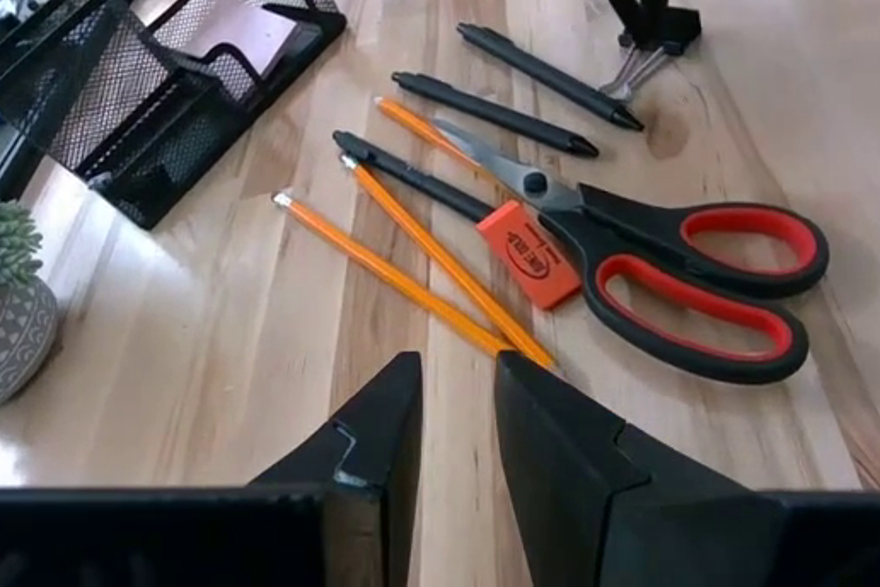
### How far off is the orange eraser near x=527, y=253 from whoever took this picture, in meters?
approx. 0.226 meters

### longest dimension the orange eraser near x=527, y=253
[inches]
approx. 1.9 inches

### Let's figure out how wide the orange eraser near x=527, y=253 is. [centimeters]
approx. 1.9 centimeters

